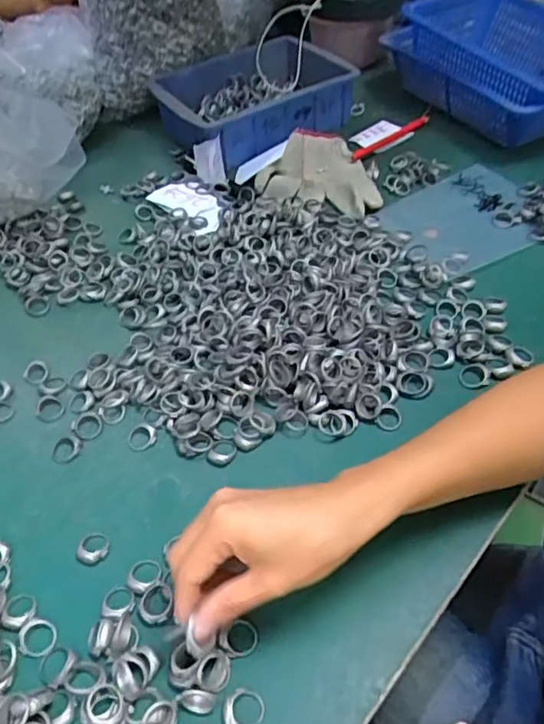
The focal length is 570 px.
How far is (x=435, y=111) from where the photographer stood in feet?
2.705

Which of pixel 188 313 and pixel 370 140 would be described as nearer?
pixel 188 313

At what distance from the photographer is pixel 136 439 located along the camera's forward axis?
47.4 centimetres

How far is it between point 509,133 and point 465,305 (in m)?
0.329

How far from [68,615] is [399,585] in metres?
0.222

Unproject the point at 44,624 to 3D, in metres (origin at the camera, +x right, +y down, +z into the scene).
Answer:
(-0.149, 0.172, 0.376)

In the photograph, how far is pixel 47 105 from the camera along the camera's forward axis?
0.606 m

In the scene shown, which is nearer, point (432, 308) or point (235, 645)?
point (235, 645)

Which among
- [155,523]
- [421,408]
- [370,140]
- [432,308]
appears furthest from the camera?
[370,140]

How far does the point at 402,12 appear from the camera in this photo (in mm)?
861

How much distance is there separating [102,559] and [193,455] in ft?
0.331

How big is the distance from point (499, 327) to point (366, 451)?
18.1 centimetres

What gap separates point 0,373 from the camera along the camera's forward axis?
546 mm

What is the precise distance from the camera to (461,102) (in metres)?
0.805

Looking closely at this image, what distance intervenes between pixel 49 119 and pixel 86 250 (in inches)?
5.54

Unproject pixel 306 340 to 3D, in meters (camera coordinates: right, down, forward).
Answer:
(0.031, -0.020, 0.517)

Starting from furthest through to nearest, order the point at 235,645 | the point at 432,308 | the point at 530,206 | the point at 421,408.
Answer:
the point at 530,206 → the point at 432,308 → the point at 421,408 → the point at 235,645

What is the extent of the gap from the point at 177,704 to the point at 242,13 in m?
1.185

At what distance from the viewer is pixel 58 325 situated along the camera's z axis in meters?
0.583

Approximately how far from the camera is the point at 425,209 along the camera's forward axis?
671 millimetres

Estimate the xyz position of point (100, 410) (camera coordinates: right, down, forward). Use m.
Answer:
(-0.147, 0.042, 0.494)

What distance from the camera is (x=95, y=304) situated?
0.596 m

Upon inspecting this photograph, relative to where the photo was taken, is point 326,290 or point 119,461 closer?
point 119,461
